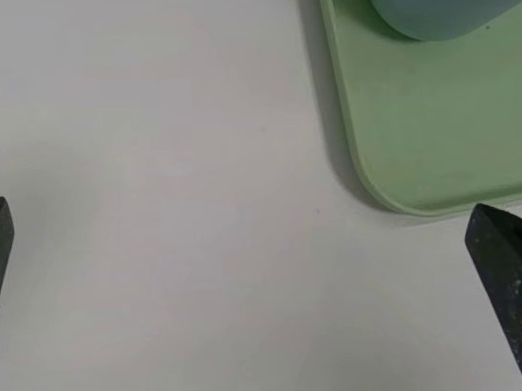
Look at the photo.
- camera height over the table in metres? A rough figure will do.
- 0.27 m
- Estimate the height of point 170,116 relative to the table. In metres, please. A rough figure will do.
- 0.00 m
